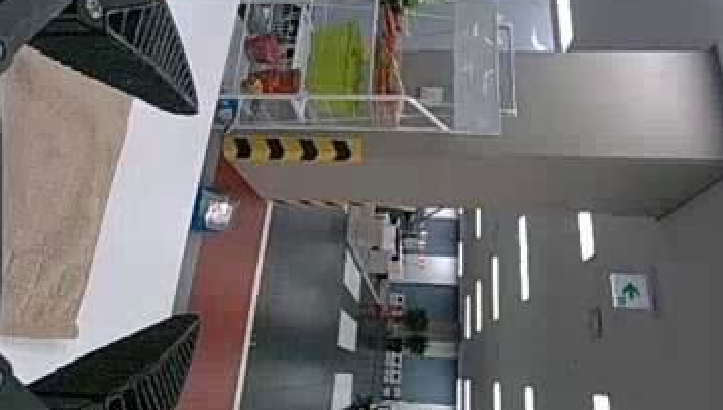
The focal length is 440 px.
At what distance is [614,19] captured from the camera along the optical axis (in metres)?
3.691

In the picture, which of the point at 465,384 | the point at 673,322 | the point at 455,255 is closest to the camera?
the point at 673,322

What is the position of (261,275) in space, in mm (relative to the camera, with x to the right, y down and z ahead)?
(-738, 525, 3249)

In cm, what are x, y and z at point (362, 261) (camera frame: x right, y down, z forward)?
(2.4, 108.7, 840.5)

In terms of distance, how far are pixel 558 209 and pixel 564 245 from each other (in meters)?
2.153

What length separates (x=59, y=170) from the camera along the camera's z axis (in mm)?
405

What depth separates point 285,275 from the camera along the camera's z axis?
3.856 m

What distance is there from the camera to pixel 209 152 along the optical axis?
2.352 metres

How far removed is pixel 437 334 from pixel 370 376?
422.4cm

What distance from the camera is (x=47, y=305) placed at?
1.278 feet

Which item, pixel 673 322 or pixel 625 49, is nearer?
pixel 673 322

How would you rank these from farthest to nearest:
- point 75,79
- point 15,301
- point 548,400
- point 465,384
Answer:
point 465,384 → point 548,400 → point 75,79 → point 15,301

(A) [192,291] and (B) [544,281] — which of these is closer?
(A) [192,291]

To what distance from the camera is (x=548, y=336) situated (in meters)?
5.143

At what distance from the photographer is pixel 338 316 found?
6320mm

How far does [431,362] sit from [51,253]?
14777 millimetres

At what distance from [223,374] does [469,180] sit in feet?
6.181

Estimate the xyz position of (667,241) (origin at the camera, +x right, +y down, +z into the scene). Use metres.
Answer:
(1.956, 0.233, 2.746)

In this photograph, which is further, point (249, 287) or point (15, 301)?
point (249, 287)

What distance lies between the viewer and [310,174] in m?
2.715

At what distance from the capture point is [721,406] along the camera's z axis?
2191mm

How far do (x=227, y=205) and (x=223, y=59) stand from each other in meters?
1.616

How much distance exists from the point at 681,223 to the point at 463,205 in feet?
4.284
